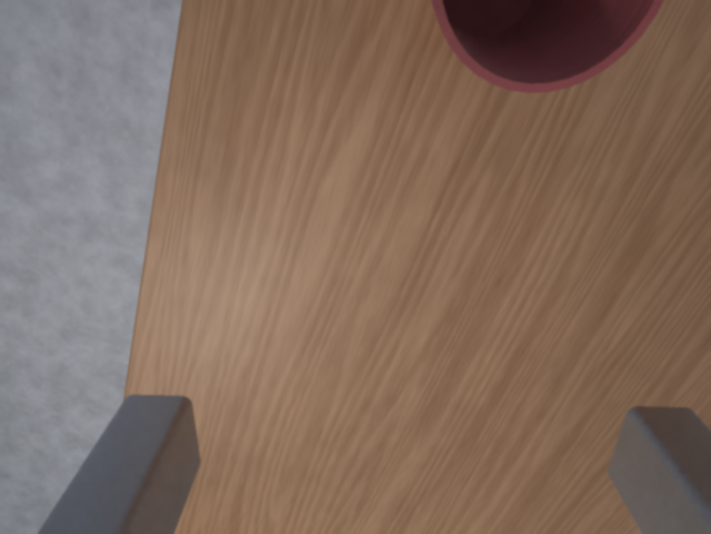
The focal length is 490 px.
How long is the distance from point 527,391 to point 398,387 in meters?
0.091

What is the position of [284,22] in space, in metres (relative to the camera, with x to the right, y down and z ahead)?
(-0.035, -0.120, 0.240)

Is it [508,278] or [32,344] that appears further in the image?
[32,344]

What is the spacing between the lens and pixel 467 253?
29.6cm

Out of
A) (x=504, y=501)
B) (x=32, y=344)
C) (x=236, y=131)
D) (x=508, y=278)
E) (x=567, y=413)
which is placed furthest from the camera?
(x=32, y=344)

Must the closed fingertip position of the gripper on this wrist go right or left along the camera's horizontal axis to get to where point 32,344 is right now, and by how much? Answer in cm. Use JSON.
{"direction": "left", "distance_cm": 95.4}

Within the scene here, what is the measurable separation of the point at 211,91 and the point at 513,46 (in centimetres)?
15.0

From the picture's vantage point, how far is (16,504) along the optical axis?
1753 mm

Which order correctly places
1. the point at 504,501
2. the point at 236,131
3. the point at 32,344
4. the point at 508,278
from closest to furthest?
the point at 236,131 → the point at 508,278 → the point at 504,501 → the point at 32,344

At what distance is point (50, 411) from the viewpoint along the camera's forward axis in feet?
5.079

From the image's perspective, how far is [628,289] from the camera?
30.7 cm

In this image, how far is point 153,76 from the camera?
1091 millimetres

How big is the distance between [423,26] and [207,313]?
212mm

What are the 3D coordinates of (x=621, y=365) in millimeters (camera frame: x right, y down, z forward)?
(182, 67, 334)

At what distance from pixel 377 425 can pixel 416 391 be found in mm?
43

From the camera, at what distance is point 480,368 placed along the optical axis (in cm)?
33.7

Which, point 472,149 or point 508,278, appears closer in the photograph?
point 472,149

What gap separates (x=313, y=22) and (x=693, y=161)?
218 mm

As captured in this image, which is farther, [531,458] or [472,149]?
[531,458]

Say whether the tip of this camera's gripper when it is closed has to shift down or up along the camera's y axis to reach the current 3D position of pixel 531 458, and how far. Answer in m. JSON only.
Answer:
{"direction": "down", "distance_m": 0.112}

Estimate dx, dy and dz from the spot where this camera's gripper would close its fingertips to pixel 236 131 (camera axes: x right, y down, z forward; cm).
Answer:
(-7.5, -10.8, 16.3)

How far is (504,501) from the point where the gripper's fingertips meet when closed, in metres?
0.352

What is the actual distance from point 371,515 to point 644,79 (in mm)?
367

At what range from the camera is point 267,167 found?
0.273 metres

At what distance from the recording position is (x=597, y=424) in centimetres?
35.9

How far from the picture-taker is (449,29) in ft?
0.519

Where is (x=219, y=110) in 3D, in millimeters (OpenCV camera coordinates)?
(-72, -83, 260)
